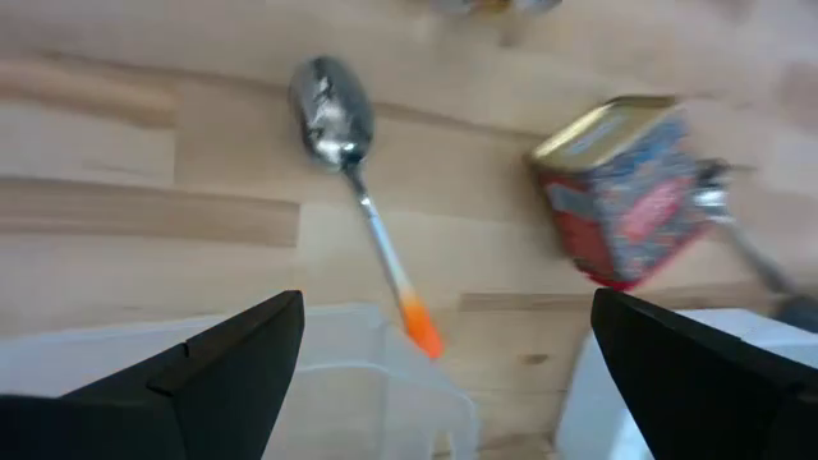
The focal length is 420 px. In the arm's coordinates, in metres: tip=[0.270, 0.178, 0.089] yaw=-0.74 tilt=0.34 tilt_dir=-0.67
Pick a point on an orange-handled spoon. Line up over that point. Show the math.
Orange-handled spoon: pixel (386, 249)
Spot straight below the gripper: (362, 209)
Gap right in the image ~ 0.012 m
Gap up in the image ~ -0.023 m
Image right, in the arm's axes = (cos(yaw), sin(yaw)) = (cos(-0.74), sin(-0.74)) = (0.738, -0.674)
Image up, in the arm's axes = (-sin(yaw), cos(yaw)) = (0.674, 0.738)
Move = gap right * image right + gap up * image up = 0.012 * (0.738, -0.674) + (-0.023) * (0.674, 0.738) = (-0.007, -0.025) m
New position = tip + move = (0.270, 0.178) + (-0.007, -0.025) = (0.263, 0.153) m
Distance to move = sqrt((-0.007)**2 + (-0.025)**2) = 0.026 m
Lined up to begin with (within 0.02 m)? 0.026 >= 0.02, so no
